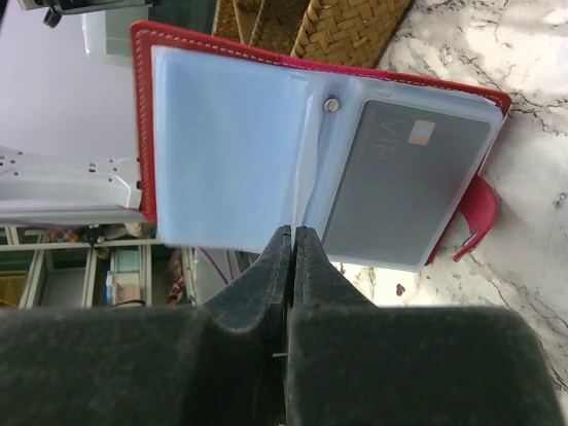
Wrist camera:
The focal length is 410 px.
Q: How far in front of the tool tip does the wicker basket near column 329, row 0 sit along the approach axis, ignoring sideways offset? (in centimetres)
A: Approximately 14.1 cm.
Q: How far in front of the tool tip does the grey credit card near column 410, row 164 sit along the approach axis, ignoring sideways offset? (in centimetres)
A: Approximately 3.1 cm.
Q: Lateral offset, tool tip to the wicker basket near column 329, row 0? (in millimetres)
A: It comes to 14 mm to the right.
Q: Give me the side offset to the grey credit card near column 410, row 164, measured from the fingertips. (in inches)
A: 1.7 in to the right or so.
